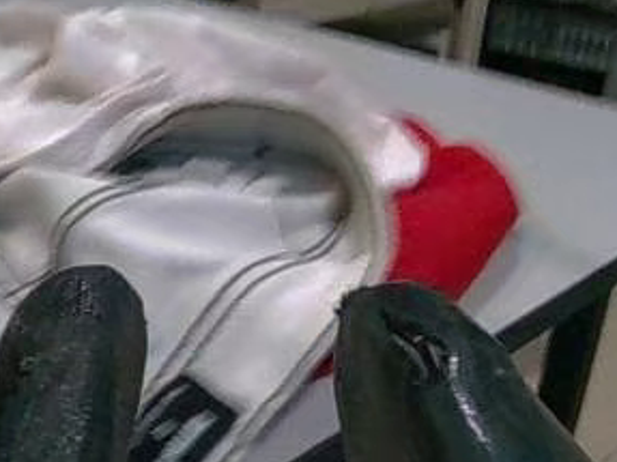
Need the farther of the spot at pixel 198,59 and the spot at pixel 24,125 from the camera. spot at pixel 198,59
i need the depth for the spot at pixel 119,405
(Unit: centimeters) Number only. 7.4
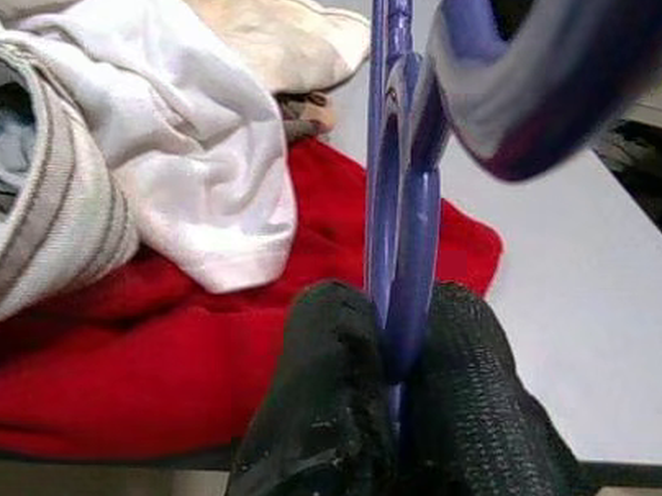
Need the farther of the spot at pixel 112,102 and the spot at pixel 179,30 from the camera. spot at pixel 179,30
i need the depth for the spot at pixel 412,164
(Unit: centimeters) Number only. 7.1
